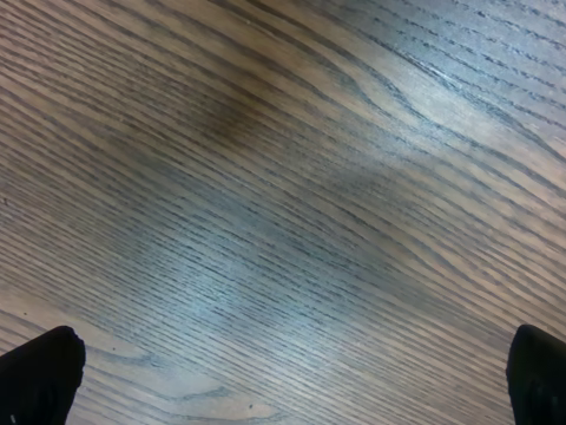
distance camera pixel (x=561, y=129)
13.3 cm.
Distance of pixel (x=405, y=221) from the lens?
15.0 cm.
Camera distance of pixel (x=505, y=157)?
13.8 cm.
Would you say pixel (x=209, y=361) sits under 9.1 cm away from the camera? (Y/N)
N.
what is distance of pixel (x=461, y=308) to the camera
16.0 cm.
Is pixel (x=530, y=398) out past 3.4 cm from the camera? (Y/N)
Y.
